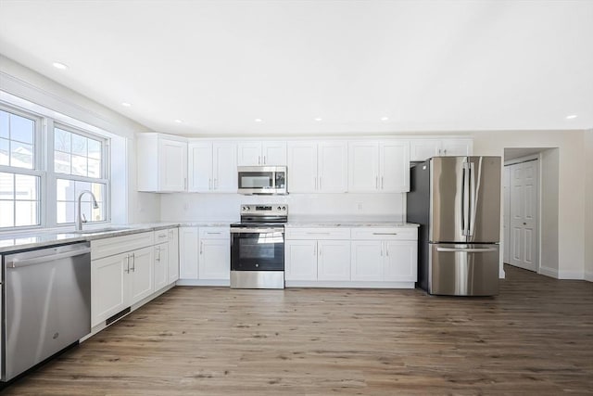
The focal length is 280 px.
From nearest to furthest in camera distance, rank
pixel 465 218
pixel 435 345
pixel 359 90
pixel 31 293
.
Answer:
pixel 31 293, pixel 435 345, pixel 359 90, pixel 465 218

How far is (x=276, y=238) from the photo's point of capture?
4.13m

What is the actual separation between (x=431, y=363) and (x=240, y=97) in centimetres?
308

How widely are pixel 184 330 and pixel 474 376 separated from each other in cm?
248

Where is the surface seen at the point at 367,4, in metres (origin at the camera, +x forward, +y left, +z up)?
(1.68, -0.42, 1.15)

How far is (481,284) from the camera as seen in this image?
369 centimetres

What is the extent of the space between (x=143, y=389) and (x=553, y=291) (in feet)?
16.7

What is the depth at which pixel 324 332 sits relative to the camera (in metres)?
2.70

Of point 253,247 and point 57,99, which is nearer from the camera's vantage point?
point 57,99

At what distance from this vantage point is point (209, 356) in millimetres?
2291

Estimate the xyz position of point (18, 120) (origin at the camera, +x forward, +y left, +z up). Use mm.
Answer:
(2678, 2650, 741)

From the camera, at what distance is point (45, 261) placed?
206cm

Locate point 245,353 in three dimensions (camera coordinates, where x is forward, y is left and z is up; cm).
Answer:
(233, 43, -129)

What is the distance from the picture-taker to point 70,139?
333 centimetres

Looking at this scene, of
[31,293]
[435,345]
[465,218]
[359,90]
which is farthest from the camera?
[465,218]

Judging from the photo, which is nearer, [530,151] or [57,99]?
[57,99]

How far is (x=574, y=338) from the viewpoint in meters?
2.59

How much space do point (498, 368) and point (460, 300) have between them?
1.62 metres

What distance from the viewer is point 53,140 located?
118 inches

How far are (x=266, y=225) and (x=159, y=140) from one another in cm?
204

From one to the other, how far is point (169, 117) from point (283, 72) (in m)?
2.13

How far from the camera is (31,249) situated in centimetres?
198

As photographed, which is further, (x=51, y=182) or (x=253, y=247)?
(x=253, y=247)
